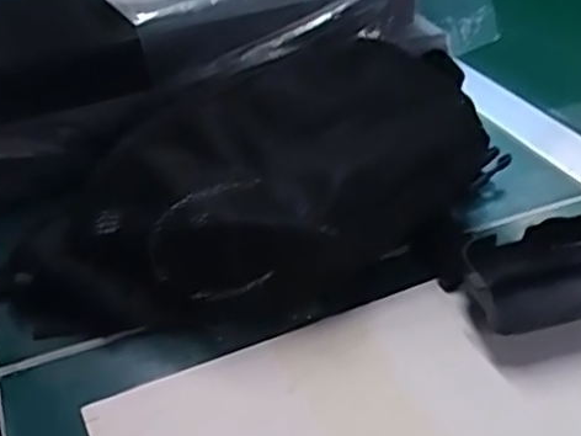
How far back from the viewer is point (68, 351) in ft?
1.159

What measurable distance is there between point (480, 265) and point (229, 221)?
0.125 m

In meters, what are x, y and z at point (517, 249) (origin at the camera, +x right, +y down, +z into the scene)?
(0.112, 0.016, 0.375)

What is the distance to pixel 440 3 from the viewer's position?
21.19 inches

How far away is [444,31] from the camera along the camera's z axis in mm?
519

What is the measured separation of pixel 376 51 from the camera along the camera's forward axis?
1.465 ft

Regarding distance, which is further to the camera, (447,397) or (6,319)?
(6,319)

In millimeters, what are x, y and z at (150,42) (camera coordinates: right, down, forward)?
(-82, -102, 435)

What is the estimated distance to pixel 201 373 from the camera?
34.0 centimetres

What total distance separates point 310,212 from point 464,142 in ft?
0.315

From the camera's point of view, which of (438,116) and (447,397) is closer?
(447,397)

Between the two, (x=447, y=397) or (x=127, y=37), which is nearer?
(x=447, y=397)

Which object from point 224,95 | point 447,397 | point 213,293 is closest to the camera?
point 447,397

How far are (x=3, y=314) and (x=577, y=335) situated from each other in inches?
11.11

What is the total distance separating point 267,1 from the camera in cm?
46.3

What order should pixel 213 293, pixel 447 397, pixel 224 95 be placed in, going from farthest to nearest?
1. pixel 224 95
2. pixel 213 293
3. pixel 447 397

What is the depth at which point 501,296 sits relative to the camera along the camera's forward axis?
37.3 centimetres

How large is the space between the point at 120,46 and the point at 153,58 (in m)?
0.021

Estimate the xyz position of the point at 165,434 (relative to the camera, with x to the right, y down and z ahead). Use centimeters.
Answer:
(-5.3, 9.1, 31.1)

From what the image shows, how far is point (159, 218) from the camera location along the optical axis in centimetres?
37.2

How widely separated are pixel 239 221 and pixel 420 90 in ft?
0.442

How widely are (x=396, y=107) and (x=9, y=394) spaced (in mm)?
246

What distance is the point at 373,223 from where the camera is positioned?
1.269 feet
